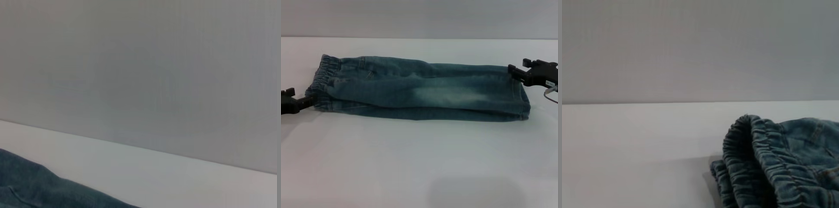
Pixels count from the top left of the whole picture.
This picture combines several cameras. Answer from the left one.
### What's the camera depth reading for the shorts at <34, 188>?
337 mm.

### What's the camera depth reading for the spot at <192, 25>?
295 mm.

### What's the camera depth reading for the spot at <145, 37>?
326 mm.

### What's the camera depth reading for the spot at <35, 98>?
472 mm.

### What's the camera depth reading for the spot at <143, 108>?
375 mm.

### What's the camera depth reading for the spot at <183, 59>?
316 mm.

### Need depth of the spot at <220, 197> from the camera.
301 mm.

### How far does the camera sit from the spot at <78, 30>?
366 mm.

